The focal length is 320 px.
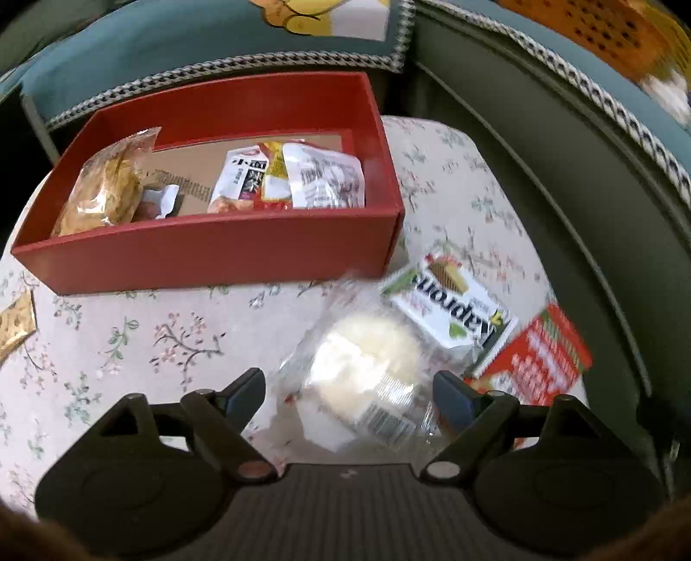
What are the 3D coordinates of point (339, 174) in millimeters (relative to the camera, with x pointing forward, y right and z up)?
(216, -6, 88)

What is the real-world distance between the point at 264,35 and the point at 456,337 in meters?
0.502

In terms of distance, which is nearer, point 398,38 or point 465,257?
point 465,257

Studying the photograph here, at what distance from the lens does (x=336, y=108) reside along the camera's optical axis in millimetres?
266

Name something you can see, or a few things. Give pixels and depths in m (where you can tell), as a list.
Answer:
- clear-wrapped pale cake [367,367]
- white Kaprom wafer pack [454,302]: 0.193 m
- red box [207,255]: 0.174 m
- red snack pack [539,358]: 0.188 m
- golden pastry pack [103,194]: 0.166 m
- gold cracker pack [15,322]

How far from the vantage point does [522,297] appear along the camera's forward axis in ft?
0.722

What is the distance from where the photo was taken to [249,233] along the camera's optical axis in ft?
0.529

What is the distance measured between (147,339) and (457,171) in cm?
29.9

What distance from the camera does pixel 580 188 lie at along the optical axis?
0.247 metres

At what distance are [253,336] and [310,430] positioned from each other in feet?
0.221

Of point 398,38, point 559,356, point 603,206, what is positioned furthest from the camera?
point 398,38

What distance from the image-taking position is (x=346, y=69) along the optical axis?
448 mm

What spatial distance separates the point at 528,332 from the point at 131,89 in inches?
24.02

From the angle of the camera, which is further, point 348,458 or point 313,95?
point 313,95

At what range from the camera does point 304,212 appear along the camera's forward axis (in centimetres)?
15.4

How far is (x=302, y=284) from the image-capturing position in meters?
0.212

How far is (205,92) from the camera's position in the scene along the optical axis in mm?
230

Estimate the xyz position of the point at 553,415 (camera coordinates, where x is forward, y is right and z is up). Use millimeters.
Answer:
(74, 59, -33)
